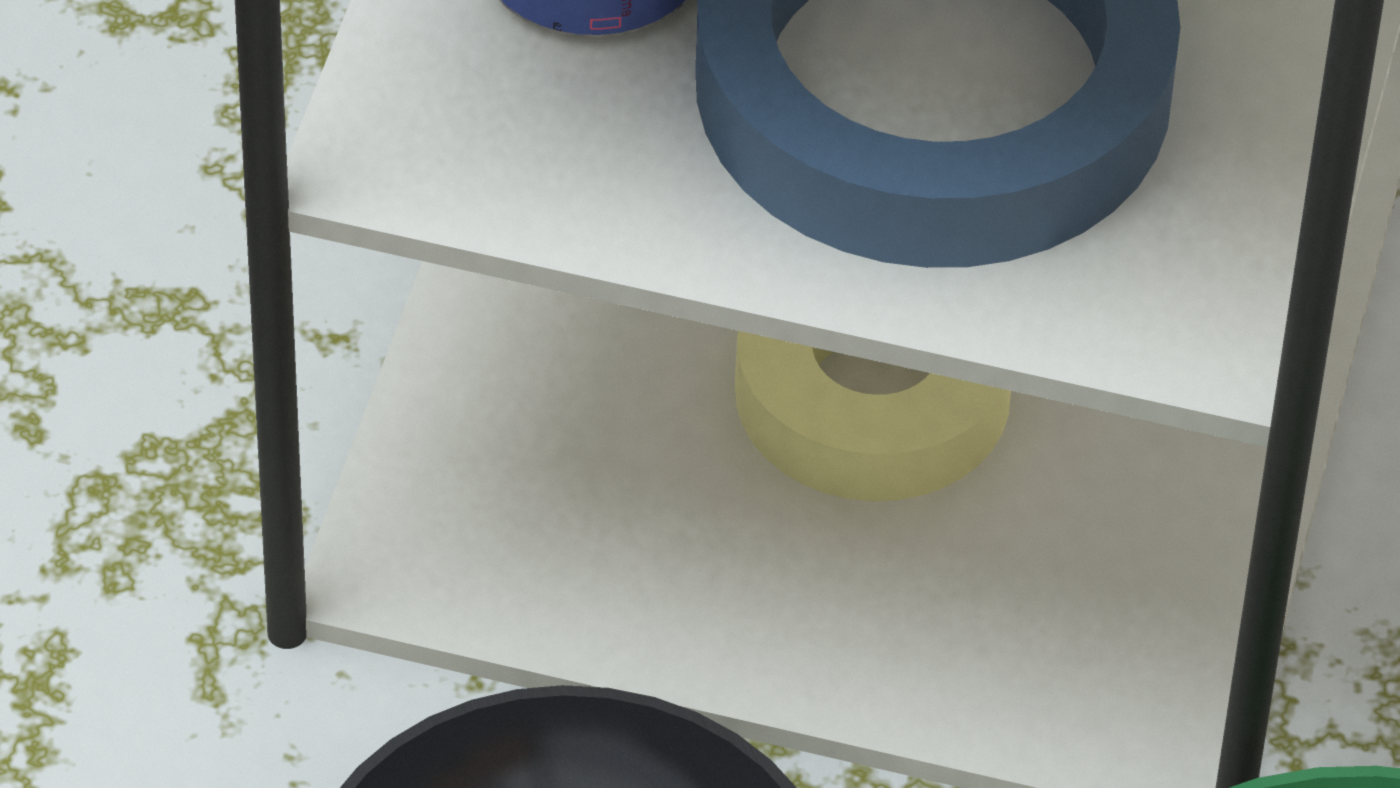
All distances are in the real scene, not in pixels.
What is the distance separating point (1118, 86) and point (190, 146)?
0.320 metres

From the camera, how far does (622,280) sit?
140.2 cm

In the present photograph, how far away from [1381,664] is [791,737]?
0.484 feet

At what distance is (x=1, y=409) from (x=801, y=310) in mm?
270

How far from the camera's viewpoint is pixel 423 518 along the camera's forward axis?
5.097 ft

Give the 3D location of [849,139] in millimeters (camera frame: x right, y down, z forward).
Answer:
(33, -57, 1398)

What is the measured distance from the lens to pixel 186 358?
62.70 inches

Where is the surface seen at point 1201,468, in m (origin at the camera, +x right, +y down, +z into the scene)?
(0.125, 0.019, 1.569)

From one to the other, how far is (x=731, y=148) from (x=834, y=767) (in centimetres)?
18.0

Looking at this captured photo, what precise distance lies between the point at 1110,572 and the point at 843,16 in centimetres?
17.5

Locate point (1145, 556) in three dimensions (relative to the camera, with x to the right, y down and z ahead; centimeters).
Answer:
(11.0, 4.0, 155.1)

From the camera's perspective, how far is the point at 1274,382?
1389mm

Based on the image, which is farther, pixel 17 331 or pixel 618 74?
pixel 17 331

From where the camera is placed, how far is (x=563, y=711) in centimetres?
149.0

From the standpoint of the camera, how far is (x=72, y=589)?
1.546 meters

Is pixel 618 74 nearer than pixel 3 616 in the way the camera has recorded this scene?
Yes

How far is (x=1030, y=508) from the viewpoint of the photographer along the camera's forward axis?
1560 mm

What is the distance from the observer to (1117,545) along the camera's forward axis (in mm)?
1553

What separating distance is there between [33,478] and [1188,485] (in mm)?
287

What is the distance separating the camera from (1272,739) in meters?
1.527

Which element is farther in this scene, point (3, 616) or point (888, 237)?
point (3, 616)
